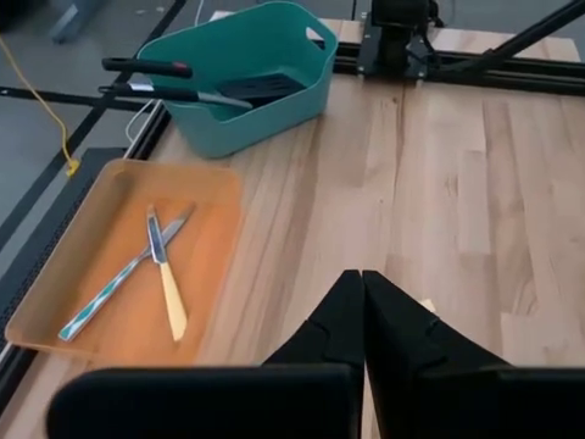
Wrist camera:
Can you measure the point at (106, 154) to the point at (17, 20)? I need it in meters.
2.496 m.
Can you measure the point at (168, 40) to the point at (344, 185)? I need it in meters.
0.354 m.
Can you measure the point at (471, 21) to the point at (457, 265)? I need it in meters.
2.537 m.
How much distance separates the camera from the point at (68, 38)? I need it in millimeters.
2549 mm.
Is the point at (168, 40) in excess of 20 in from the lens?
Yes.
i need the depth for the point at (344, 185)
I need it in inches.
23.0 in.
